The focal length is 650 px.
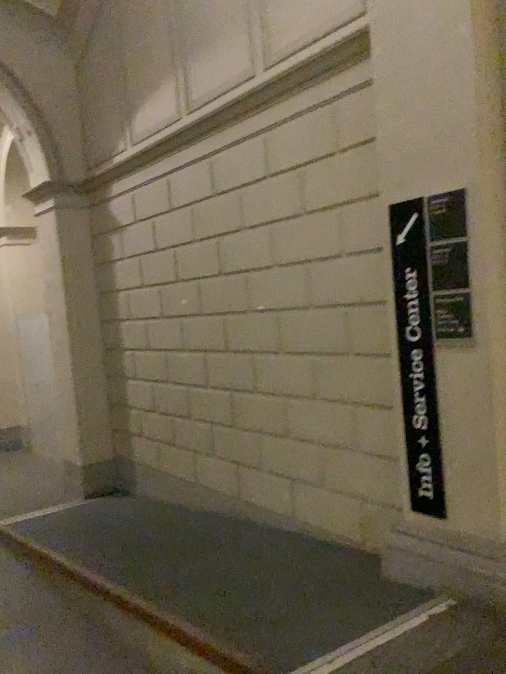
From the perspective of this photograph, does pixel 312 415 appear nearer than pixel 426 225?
No

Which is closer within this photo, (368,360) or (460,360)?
(460,360)

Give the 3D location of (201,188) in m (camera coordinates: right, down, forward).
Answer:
(-0.37, -1.09, 4.81)

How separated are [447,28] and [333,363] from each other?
5.94 ft

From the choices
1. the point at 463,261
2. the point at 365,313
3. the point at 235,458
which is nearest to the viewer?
the point at 463,261

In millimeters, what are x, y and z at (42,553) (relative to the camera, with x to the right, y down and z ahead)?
(-1442, 1482, 4460)

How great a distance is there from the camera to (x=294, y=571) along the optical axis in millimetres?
3549

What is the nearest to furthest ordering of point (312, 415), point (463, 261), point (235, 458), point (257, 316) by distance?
point (463, 261) < point (312, 415) < point (257, 316) < point (235, 458)

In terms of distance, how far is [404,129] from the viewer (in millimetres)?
2998

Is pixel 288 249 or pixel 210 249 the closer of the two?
pixel 288 249

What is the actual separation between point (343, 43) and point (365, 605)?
283 centimetres

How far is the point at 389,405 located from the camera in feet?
11.5

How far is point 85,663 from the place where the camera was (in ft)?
11.1

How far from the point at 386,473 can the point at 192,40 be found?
3432 mm

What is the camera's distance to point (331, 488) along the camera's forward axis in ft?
12.8

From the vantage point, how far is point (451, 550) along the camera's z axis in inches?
116

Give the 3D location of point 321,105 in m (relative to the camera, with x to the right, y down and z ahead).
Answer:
(0.39, -1.30, 3.68)

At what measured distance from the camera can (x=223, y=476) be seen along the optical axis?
16.2 feet

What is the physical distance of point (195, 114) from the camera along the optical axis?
4793 mm

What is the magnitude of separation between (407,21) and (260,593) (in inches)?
111

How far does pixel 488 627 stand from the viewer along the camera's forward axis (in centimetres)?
264

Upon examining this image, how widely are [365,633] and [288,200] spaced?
2466mm

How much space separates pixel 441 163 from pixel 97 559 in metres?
3.12
